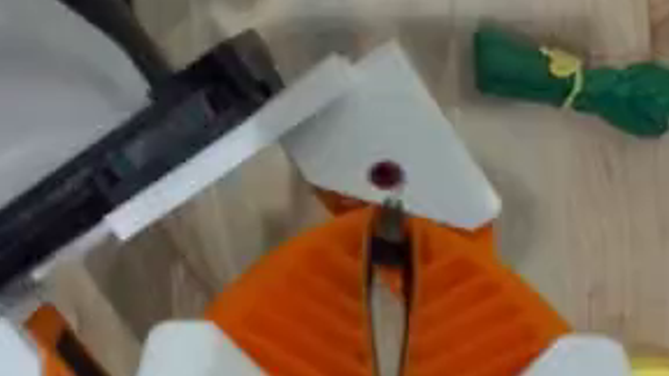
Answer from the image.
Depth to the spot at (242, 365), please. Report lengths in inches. 5.9 inches
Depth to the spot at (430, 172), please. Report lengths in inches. 9.0 inches
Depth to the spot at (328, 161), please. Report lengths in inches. 8.9 inches
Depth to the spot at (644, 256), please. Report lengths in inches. 16.5 inches
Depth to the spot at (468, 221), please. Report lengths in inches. 9.1 inches
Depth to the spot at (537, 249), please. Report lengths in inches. 16.5 inches
